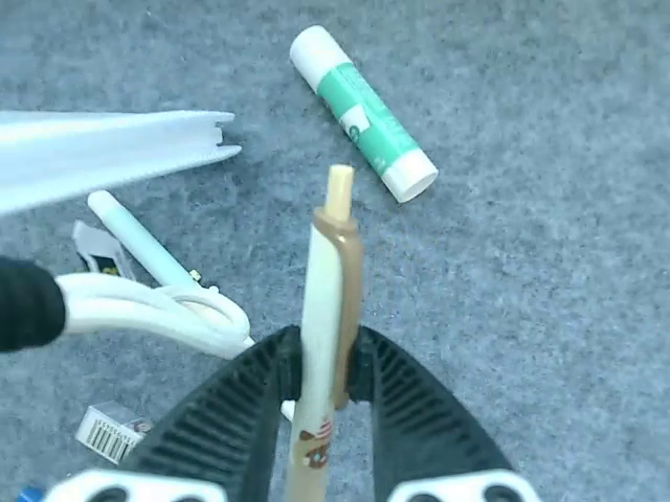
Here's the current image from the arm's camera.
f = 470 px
The camera sees pixel (296, 191) at a depth of 21.4 cm.
How much farther pixel (244, 64) is than pixel (246, 381) from the camera: 12.3 cm.
The camera is separated from pixel (443, 349) by 19.4 cm.
The Euclidean distance from pixel (296, 191) to pixel (246, 381) measures 12.4 cm.
Relative to the camera, pixel (13, 472) sits at a depth of 22.2 cm.
Measured from the camera, pixel (412, 94) is 21.0 cm away.
